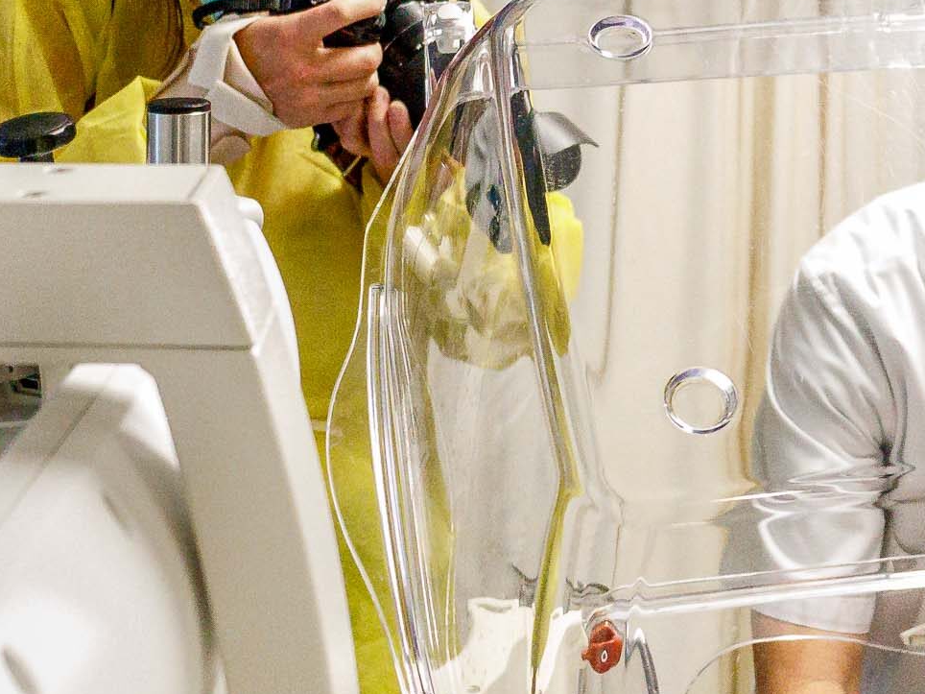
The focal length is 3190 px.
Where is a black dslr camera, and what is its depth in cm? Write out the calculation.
Position in the image: (395, 27)
Edge pixels: (198, 4), (472, 31)
Span in the image = √((472 - 198)² + (31 - 4)²) = 275 px
Real span ≈ 24.3 cm
Depth = focal length × real span / span in the image = 3190 × 24.3 / 275 = 281.9 cm
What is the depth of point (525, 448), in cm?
231.4
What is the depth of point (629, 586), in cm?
231.5
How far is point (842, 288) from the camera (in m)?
2.330
